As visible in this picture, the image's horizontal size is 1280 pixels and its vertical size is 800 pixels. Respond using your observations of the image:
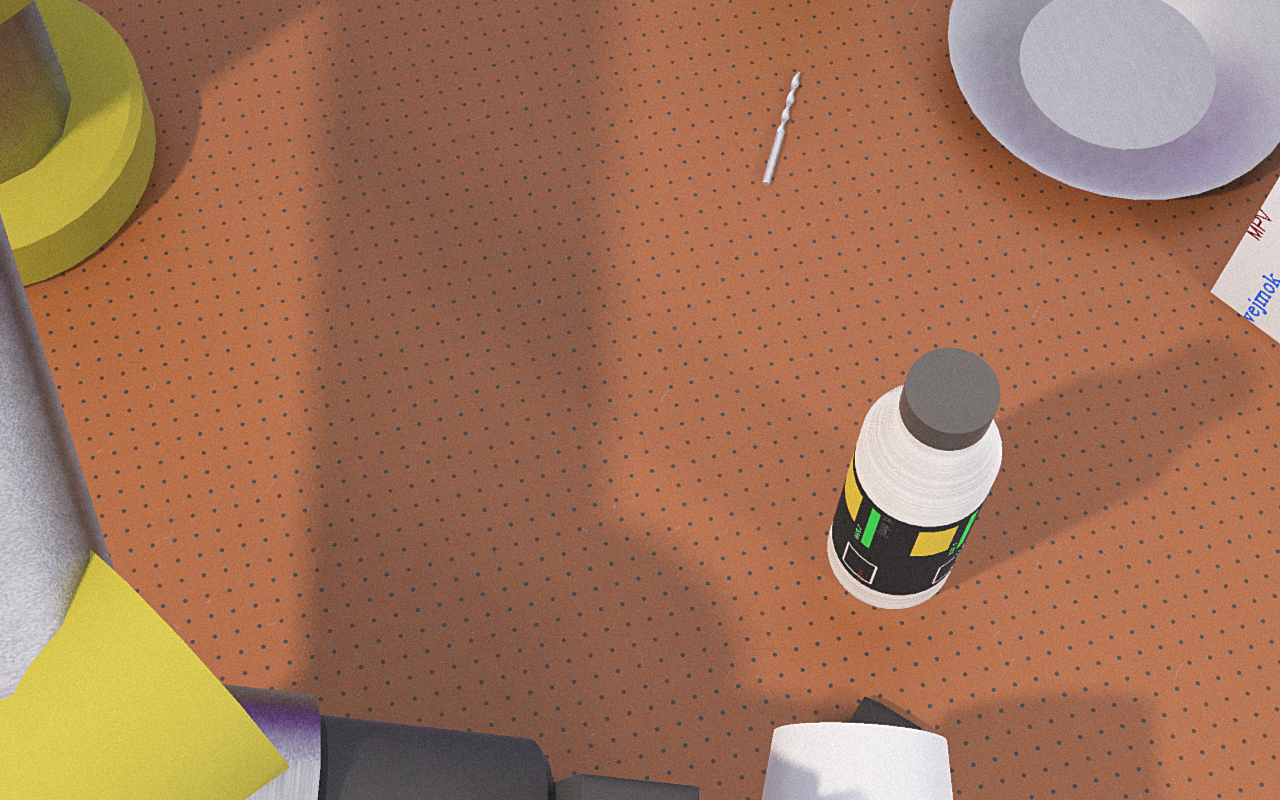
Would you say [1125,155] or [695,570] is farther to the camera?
[1125,155]

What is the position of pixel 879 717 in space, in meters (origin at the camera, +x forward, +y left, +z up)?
(0.704, -0.085, -0.113)

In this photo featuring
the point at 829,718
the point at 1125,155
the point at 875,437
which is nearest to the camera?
the point at 875,437

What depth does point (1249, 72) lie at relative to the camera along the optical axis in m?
0.827

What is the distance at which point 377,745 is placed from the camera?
1.784 feet

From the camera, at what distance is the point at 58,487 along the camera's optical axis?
1.697 ft

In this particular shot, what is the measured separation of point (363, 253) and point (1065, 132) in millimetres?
293

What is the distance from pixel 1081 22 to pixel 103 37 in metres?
0.407

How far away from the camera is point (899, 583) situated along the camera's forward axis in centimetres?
70.6

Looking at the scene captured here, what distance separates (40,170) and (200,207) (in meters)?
0.065

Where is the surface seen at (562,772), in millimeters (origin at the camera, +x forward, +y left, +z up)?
(700, 27, -132)

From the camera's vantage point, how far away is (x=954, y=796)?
2.299ft

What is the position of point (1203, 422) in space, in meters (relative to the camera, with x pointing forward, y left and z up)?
(0.767, -0.219, -0.009)

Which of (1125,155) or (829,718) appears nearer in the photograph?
(829,718)

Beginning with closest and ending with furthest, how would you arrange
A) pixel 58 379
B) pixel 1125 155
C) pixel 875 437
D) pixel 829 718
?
1. pixel 875 437
2. pixel 829 718
3. pixel 58 379
4. pixel 1125 155

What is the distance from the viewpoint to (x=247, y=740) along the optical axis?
51.1 cm

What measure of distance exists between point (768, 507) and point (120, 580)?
0.977 feet

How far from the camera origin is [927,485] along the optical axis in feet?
2.090

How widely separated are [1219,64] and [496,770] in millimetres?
472

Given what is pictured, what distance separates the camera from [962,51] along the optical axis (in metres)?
0.820

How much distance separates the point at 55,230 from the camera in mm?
754

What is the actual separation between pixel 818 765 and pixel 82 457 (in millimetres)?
321
